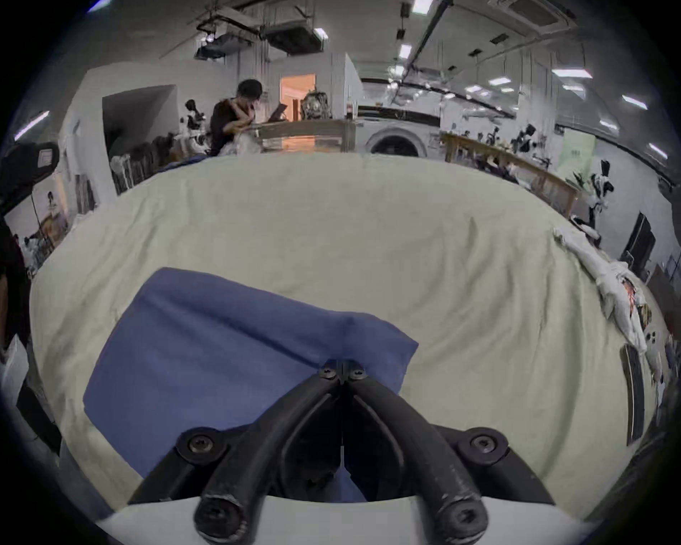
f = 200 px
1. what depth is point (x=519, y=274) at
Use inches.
About 7.8 inches.
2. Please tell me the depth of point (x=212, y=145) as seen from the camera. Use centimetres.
About 132.3 centimetres.
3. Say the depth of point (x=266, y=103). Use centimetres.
About 126.9 centimetres.
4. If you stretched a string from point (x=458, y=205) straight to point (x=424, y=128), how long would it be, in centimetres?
About 116.8 centimetres.
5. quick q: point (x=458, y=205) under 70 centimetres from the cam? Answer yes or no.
Yes.
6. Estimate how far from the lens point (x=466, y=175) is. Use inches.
About 22.9 inches.
